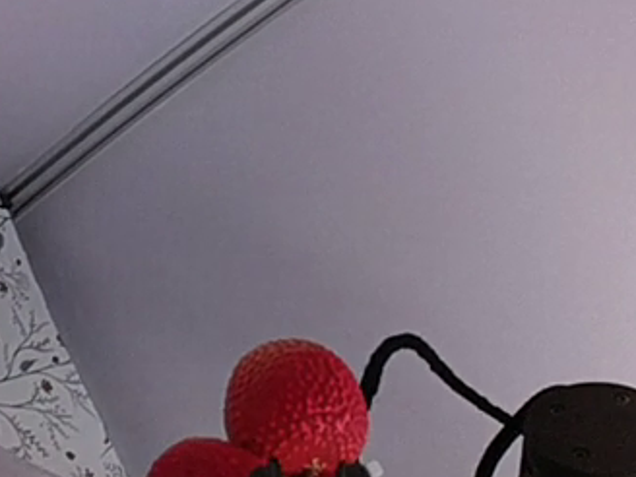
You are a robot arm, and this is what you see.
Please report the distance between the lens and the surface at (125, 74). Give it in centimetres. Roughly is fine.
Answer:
Roughly 69 cm
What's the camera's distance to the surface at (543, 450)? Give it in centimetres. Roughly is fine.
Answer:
Roughly 21 cm
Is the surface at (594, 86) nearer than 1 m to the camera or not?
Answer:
Yes
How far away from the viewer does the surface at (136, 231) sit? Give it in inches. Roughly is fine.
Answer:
Roughly 28 in
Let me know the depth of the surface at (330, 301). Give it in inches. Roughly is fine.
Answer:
Roughly 26 in
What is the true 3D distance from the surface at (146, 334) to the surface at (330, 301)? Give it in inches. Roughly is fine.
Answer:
Roughly 8 in
